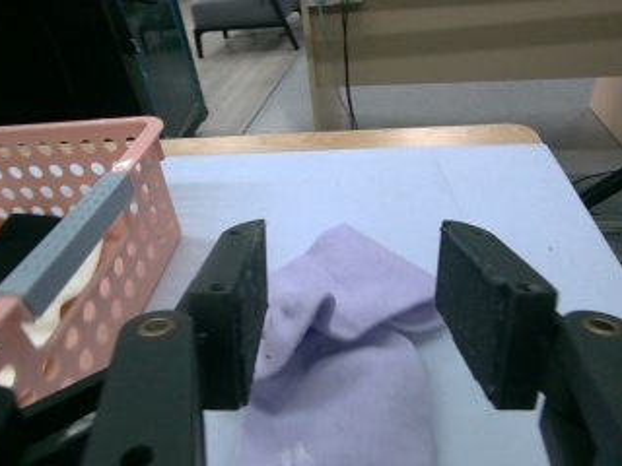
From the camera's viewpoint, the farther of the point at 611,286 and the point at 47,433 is the point at 611,286.
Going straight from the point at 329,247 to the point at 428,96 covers eighty-five inches.
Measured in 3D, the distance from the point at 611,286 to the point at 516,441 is four inches.
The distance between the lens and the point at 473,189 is twelve inches.
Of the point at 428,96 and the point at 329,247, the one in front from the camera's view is the point at 329,247.
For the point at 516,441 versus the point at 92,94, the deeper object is the point at 92,94.
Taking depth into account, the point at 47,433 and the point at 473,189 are eleven inches apart.
